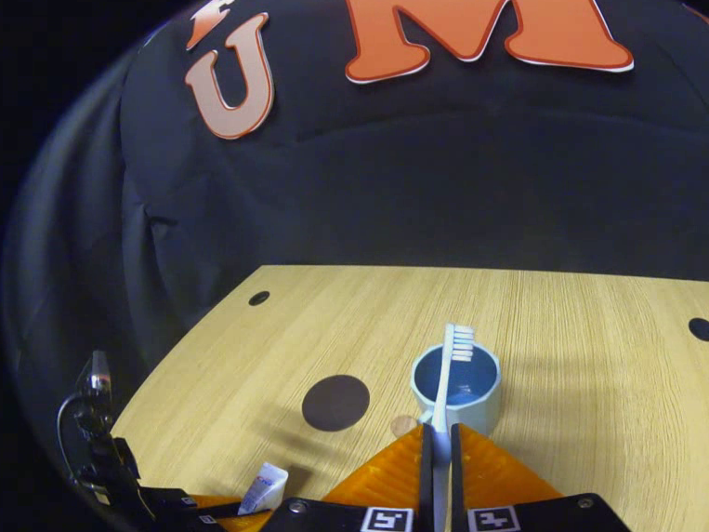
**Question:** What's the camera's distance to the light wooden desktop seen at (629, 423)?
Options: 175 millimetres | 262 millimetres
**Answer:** 175 millimetres

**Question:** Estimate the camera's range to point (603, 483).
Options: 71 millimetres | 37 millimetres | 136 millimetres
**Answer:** 136 millimetres

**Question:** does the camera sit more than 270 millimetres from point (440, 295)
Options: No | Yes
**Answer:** Yes

